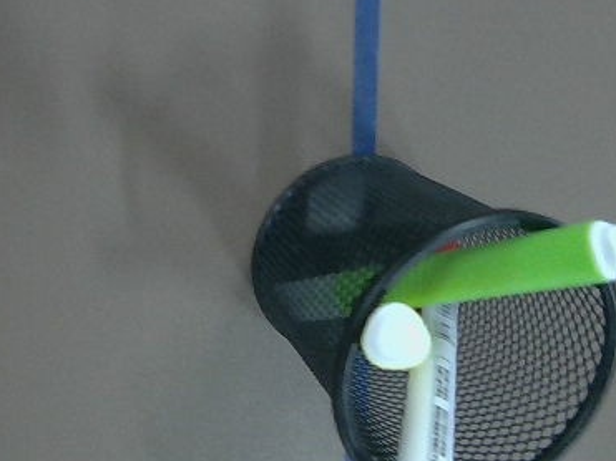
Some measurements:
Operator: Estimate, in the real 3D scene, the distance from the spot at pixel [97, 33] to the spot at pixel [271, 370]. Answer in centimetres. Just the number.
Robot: 14.6
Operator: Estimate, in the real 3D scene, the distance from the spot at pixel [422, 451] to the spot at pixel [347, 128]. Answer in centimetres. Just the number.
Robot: 12.4
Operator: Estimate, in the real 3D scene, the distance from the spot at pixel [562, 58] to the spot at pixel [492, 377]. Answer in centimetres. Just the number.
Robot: 13.3
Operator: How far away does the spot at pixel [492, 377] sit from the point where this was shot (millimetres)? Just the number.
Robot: 273
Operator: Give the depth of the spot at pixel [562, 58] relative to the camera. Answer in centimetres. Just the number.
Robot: 31.3
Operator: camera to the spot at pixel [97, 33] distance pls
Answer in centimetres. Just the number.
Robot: 24.9
